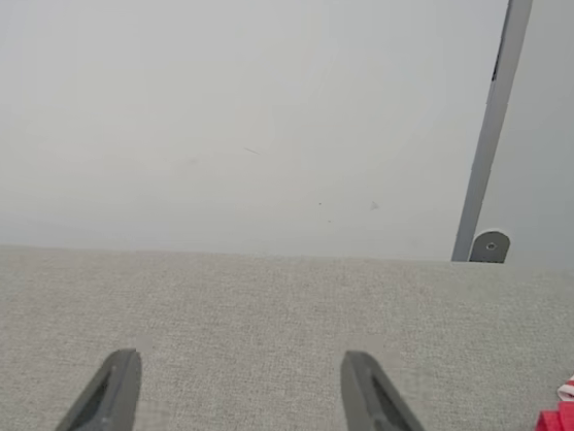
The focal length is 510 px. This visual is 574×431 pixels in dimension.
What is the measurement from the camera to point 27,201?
64.7 cm

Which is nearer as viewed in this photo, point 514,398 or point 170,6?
point 514,398

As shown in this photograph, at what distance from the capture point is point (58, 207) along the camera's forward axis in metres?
0.651

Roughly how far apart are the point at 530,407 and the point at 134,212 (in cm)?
50.6

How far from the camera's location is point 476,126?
0.587 metres

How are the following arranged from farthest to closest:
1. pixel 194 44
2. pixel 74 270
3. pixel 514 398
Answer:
pixel 194 44
pixel 74 270
pixel 514 398

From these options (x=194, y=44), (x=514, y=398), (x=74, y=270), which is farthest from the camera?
(x=194, y=44)

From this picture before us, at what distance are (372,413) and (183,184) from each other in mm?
567

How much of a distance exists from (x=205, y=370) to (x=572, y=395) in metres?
0.208

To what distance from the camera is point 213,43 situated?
21.88 inches

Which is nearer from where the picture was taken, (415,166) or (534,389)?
(534,389)

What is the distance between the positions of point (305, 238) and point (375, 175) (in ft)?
0.385

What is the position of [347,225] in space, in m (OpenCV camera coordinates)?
(0.075, 0.014, 0.650)

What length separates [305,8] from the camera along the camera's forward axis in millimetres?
537

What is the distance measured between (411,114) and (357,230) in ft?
0.498

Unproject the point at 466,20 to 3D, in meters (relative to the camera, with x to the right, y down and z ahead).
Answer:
(0.173, -0.188, 0.536)

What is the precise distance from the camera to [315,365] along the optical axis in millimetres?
309

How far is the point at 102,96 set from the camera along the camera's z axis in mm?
583

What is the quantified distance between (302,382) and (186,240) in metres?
0.402

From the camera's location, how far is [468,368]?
12.42 inches

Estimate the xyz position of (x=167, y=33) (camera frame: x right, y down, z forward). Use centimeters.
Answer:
(-12.7, -19.1, 55.1)

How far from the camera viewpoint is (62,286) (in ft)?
1.275

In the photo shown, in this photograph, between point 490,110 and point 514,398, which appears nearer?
point 514,398
